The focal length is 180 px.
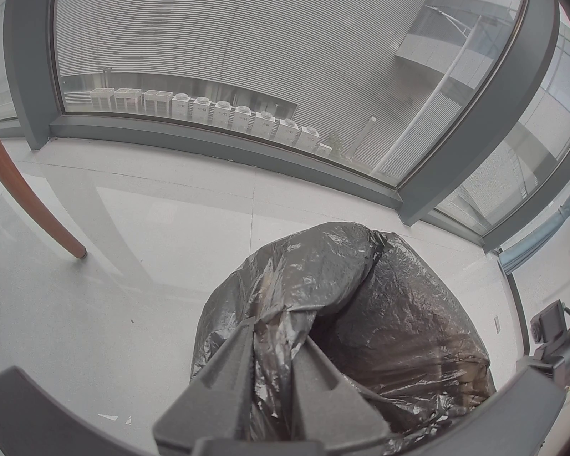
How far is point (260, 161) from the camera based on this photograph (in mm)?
571

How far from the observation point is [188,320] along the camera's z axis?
0.881ft

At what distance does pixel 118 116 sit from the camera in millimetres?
409

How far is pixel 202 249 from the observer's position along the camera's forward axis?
0.35 metres

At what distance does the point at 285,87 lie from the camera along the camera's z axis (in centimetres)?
46.0

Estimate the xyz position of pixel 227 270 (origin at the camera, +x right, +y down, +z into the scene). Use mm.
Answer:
(-112, 85, 349)

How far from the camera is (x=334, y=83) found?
45.1 centimetres

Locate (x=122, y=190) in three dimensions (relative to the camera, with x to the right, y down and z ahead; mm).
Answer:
(-389, -91, 343)

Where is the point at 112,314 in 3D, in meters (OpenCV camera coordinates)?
(-0.286, 0.149, 0.213)

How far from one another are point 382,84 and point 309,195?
42.5 cm

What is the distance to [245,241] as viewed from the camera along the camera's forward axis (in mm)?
403

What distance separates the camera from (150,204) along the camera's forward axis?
35.6 centimetres

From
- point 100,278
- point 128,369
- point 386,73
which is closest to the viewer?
point 128,369

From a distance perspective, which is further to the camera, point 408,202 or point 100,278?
point 408,202

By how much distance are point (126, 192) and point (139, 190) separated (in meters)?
0.03

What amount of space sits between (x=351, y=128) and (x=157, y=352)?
2.555 feet

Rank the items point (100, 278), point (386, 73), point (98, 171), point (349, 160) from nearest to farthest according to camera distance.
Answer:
point (100, 278) → point (98, 171) → point (386, 73) → point (349, 160)

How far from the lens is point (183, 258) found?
32.5 cm

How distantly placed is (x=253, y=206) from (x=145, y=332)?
36.2cm

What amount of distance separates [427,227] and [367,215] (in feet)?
1.66

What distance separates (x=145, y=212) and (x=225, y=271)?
0.735 feet

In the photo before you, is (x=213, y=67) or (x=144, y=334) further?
(x=213, y=67)

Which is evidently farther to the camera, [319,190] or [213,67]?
[319,190]
